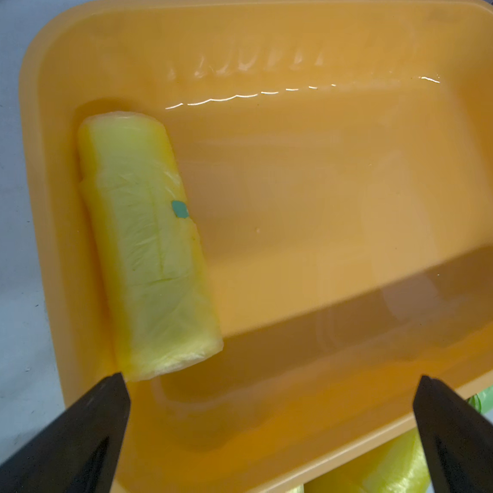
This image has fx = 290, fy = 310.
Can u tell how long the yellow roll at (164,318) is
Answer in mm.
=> 136 millimeters
